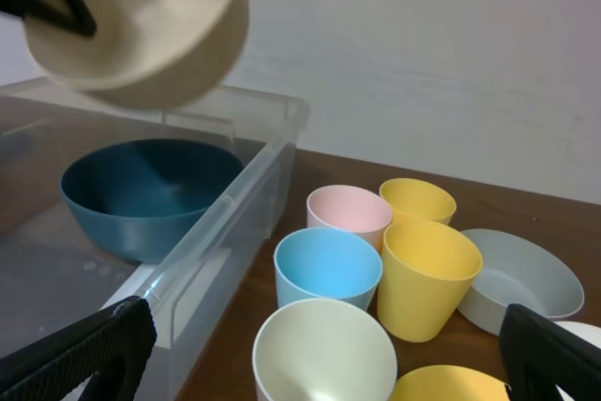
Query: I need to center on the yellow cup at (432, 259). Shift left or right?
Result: right
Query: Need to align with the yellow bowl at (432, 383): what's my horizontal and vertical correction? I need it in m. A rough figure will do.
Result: right by 0.07, then down by 0.13
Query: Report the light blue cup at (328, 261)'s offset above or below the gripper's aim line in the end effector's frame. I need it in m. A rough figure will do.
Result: down by 0.10
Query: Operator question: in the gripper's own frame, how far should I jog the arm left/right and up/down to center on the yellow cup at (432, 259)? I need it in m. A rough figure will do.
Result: right by 0.10, then down by 0.11
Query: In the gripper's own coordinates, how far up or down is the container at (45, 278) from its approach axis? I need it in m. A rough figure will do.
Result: down by 0.12
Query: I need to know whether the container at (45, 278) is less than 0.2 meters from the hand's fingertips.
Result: no
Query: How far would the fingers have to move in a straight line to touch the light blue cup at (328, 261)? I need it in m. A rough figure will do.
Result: 0.20
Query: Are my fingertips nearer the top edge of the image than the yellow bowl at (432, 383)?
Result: yes
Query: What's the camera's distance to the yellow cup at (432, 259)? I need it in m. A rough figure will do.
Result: 0.32
